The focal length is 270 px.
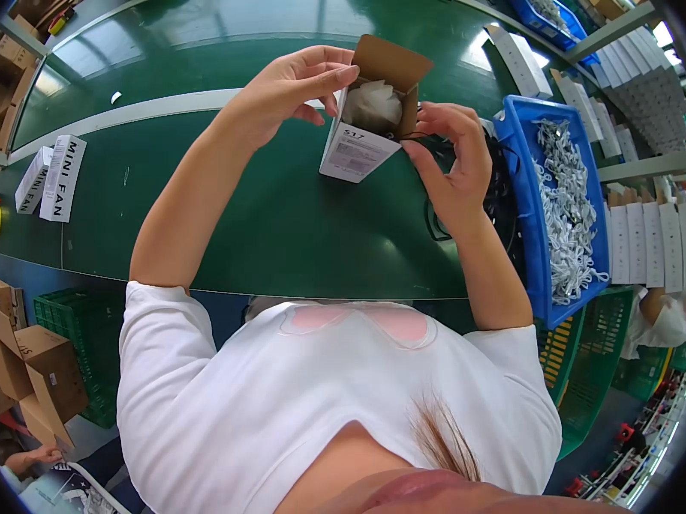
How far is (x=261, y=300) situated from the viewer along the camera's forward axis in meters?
0.55

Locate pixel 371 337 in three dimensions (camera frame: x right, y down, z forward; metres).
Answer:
(0.028, 0.076, 0.243)

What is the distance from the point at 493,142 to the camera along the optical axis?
16.11 inches

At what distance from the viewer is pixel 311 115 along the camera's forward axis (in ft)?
0.80

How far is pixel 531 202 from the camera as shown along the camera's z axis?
14.36 inches

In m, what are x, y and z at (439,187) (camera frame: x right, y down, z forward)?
(0.088, -0.062, 0.223)

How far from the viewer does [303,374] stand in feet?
0.68

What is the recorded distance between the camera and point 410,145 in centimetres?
20.7

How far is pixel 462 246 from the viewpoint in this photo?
0.28 meters

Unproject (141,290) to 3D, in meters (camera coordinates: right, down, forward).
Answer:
(-0.218, 0.040, 0.224)

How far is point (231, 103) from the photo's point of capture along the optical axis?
0.592ft

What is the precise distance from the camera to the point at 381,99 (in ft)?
0.65

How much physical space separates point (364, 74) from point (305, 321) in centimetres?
24.2
